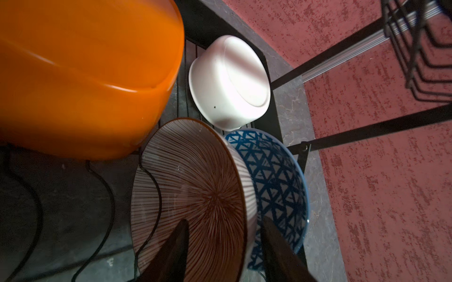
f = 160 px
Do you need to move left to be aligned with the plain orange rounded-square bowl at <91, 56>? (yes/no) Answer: Yes.
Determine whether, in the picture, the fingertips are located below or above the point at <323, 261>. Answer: Above.
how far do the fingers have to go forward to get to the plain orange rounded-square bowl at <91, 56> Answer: 0.6 cm.
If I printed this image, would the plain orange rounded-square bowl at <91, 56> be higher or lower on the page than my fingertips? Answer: Higher.
